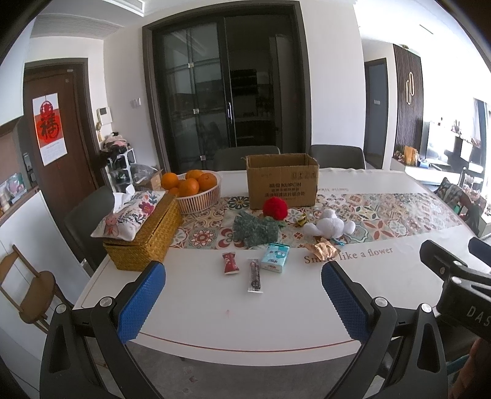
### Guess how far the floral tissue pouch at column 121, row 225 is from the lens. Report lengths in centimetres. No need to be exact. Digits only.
38

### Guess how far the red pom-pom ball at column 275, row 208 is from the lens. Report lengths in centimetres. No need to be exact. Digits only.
54

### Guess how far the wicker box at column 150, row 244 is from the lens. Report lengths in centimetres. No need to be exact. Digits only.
41

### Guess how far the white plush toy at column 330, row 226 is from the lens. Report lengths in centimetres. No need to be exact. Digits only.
46

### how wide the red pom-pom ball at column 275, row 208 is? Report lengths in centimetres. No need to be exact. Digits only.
7

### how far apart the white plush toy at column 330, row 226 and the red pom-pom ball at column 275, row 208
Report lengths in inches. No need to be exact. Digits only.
6

